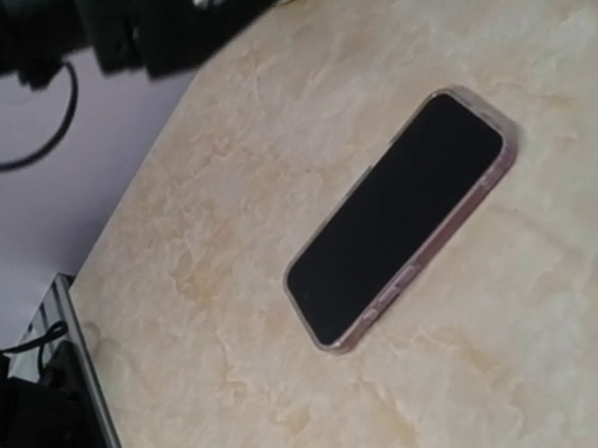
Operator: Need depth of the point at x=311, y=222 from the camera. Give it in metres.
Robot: About 0.435 metres.
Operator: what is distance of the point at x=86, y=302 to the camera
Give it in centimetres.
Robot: About 65.4 centimetres.
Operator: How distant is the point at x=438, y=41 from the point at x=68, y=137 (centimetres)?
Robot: About 42.2 centimetres.
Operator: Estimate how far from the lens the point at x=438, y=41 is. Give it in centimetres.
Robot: About 41.4 centimetres.
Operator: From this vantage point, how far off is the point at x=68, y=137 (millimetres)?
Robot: About 685 millimetres.
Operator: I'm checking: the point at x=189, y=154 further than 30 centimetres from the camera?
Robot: Yes.
